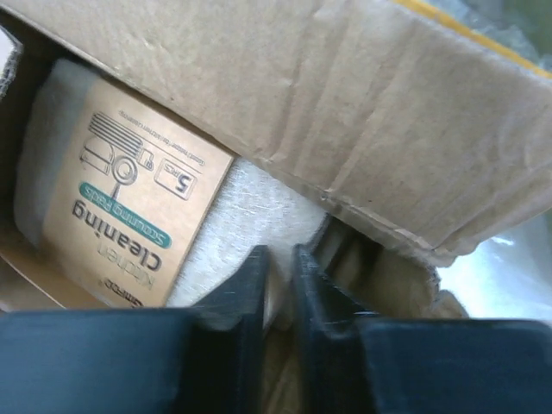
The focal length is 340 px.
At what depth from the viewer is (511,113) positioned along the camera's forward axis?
2.97 inches

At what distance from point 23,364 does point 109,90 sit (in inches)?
5.37

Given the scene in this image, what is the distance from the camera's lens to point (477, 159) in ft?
0.278

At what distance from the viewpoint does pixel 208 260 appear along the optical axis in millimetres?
150

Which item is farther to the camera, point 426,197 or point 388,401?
point 426,197

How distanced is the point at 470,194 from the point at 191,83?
90mm

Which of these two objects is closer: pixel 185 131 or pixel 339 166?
pixel 339 166

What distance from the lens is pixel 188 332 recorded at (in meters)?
0.037

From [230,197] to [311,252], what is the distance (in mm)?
41

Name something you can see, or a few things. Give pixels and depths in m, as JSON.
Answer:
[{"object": "scouring pad pack", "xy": [130, 208], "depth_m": 0.150}]

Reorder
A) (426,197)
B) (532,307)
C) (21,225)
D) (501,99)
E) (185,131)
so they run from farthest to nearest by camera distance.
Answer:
(532,307) → (21,225) → (185,131) → (426,197) → (501,99)

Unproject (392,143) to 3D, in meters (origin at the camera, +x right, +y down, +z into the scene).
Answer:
(0.030, -0.019, 0.091)

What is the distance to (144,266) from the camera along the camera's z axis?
6.12 inches

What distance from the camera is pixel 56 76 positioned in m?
0.146

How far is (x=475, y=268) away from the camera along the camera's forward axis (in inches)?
8.85

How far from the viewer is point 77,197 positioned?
15.6 centimetres

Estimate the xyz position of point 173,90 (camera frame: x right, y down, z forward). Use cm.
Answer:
(-3.6, -4.1, 11.3)

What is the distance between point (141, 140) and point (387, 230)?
105mm
